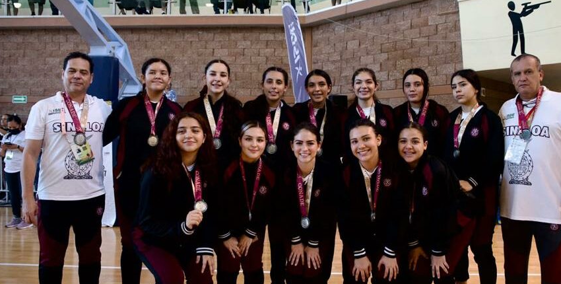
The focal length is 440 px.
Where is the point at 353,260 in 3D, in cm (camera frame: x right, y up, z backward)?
(49, -80, -294)

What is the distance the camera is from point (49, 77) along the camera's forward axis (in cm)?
1304

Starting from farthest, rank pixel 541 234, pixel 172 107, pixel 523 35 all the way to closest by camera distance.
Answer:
pixel 523 35 > pixel 172 107 > pixel 541 234

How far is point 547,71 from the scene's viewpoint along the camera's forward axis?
841 centimetres

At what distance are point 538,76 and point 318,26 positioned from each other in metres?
9.16

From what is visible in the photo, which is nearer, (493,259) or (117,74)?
(493,259)

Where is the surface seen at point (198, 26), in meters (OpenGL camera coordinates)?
(-2.24, 3.17, -12.25)

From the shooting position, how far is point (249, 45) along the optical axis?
39.6 feet

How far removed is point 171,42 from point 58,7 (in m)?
6.57

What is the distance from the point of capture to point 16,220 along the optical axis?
6.86m

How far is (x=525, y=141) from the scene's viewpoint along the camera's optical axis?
2760 mm

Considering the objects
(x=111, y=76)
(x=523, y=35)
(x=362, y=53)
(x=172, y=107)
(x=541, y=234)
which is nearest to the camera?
(x=541, y=234)

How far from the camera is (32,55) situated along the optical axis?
42.9 ft

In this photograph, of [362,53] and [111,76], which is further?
[362,53]

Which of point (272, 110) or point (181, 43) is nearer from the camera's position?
point (272, 110)

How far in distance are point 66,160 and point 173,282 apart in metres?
1.05

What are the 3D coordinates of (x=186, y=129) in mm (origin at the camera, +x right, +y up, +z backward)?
(-584, 80, -2766)

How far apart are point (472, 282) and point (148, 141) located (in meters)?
3.11

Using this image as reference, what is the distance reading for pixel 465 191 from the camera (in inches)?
113

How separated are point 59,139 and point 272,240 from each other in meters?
1.60

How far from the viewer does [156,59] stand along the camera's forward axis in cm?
325

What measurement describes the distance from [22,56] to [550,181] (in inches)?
558

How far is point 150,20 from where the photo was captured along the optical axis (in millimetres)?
12302
